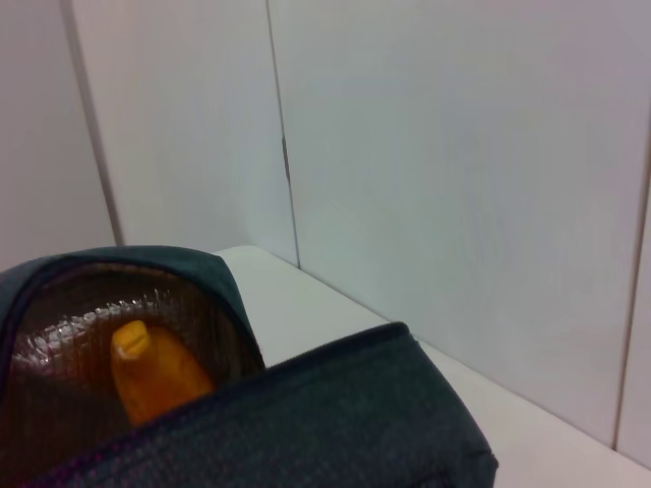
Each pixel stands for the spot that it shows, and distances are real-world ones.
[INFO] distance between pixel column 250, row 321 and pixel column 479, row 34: 0.35 metres
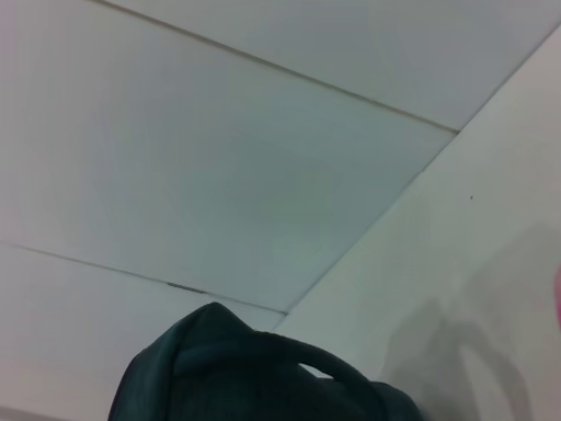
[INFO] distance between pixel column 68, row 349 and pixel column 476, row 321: 0.73 metres
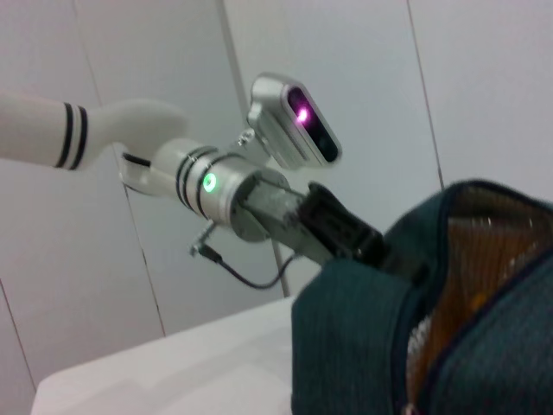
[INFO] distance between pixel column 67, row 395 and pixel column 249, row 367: 0.22 metres
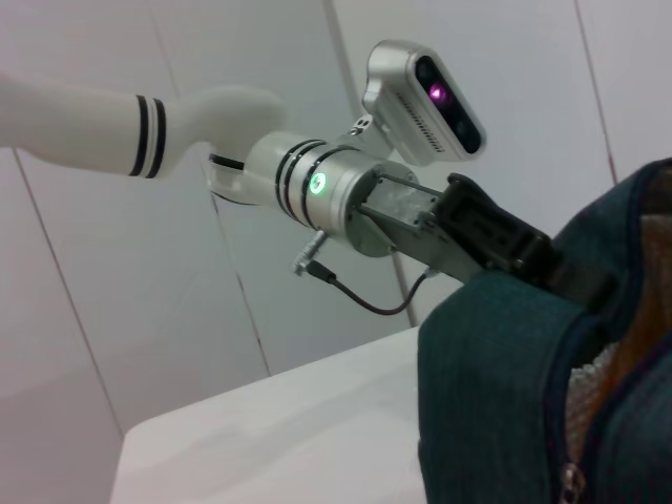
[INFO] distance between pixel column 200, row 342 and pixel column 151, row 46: 0.70 metres
